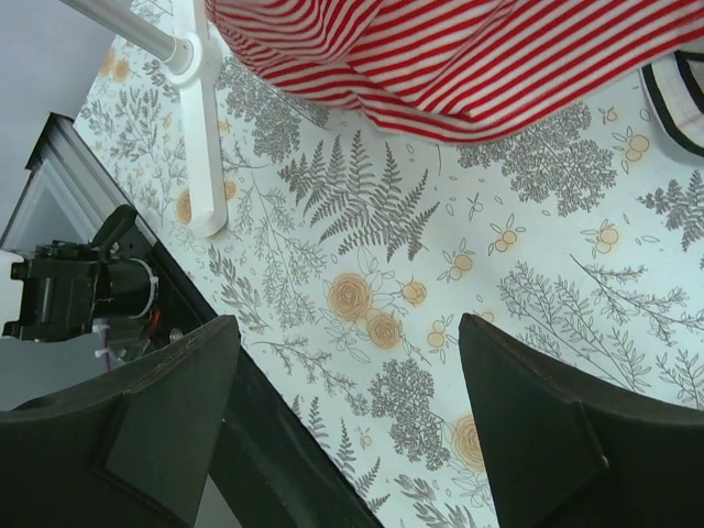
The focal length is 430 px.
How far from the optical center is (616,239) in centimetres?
27.1

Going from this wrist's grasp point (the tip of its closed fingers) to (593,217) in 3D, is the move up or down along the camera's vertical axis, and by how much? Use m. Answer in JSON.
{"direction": "up", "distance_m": 0.053}

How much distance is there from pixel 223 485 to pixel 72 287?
23.2 centimetres

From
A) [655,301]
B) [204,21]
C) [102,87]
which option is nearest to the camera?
[655,301]

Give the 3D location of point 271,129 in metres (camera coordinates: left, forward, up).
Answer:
(0.077, 0.409, 0.132)

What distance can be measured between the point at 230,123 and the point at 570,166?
31.6cm

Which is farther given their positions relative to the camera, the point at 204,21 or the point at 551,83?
the point at 204,21

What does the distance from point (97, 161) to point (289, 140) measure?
0.307 metres

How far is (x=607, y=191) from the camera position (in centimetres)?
27.5

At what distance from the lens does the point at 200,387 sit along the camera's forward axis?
0.364ft

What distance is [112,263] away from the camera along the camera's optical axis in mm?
432

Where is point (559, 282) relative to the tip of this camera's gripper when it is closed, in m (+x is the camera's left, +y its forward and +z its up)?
(-0.139, 0.137, 0.010)

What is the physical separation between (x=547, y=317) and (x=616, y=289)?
4.5cm

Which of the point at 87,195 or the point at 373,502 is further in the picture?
the point at 87,195

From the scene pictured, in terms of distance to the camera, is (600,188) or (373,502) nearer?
(600,188)

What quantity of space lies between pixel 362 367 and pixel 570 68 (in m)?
0.260

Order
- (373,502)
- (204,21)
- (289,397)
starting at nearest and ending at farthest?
(373,502) → (289,397) → (204,21)

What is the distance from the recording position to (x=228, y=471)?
0.416 meters

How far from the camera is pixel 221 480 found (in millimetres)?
419

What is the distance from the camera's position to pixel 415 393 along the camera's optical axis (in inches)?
13.00

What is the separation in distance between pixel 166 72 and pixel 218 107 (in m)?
0.065

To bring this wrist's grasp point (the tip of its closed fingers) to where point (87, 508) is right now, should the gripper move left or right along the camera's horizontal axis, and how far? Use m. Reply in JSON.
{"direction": "left", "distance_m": 0.041}

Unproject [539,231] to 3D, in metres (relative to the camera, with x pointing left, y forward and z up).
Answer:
(-0.128, 0.293, 0.025)

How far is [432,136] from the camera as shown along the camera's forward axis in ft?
1.079

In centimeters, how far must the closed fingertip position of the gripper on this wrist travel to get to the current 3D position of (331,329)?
22.1

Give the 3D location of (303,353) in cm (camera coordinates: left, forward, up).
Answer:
(4.3, 38.0, -7.5)

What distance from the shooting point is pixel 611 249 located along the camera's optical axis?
0.273m
